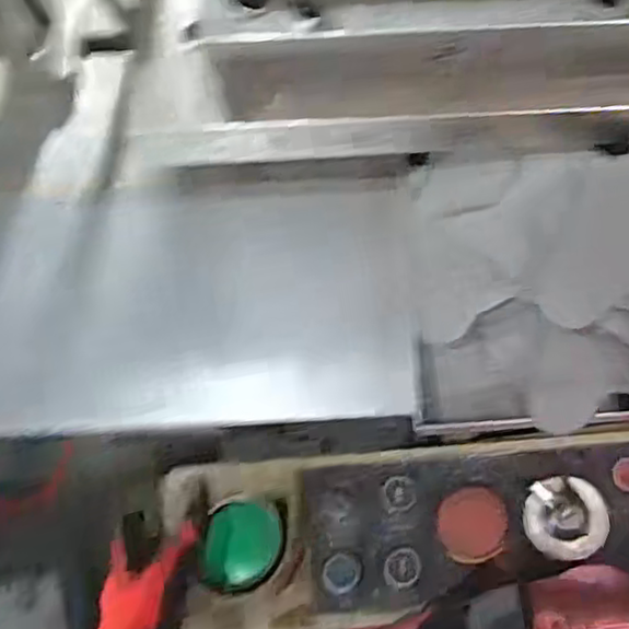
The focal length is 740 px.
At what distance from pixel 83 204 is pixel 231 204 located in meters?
0.125

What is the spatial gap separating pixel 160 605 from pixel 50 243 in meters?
0.307

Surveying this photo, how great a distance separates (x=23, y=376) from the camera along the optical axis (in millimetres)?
652

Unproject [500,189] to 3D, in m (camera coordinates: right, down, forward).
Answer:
(0.141, -0.094, 0.543)

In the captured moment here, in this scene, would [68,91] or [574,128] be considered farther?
[68,91]

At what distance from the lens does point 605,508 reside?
1.978 feet

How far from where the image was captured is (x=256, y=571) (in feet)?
2.031

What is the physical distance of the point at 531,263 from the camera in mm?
522

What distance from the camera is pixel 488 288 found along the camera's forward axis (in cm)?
53.7

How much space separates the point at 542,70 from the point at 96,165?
0.388m

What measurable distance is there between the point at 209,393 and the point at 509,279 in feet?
0.870

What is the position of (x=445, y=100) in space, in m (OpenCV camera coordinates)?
(0.092, -0.148, 0.504)

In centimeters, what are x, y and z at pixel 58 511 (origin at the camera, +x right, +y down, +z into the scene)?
(-42.8, 33.9, 139.7)

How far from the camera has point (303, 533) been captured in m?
0.650

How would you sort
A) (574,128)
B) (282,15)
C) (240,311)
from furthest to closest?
(240,311), (574,128), (282,15)

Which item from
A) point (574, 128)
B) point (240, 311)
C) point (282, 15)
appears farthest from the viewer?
point (240, 311)

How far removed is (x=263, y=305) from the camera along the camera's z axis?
2.099 ft

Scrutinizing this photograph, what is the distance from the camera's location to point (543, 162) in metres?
0.532

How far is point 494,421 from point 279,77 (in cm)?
28.2

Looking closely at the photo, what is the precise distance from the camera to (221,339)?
0.644 m

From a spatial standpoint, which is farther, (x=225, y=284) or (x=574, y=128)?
(x=225, y=284)

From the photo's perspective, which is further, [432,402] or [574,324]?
[432,402]

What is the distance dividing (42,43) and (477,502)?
53.7 centimetres
